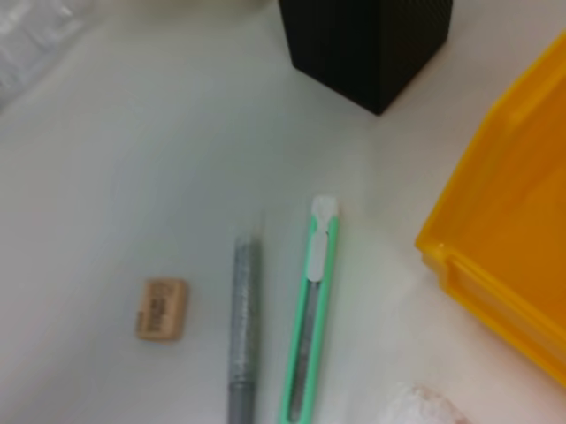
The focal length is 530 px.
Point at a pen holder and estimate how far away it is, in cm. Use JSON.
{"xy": [367, 45], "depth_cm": 28.0}
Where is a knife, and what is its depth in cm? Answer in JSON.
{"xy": [311, 309], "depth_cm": 27.2}
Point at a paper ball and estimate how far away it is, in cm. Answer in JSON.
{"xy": [416, 409], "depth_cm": 25.1}
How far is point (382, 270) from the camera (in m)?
0.283
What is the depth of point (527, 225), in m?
0.278
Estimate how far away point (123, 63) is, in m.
0.371
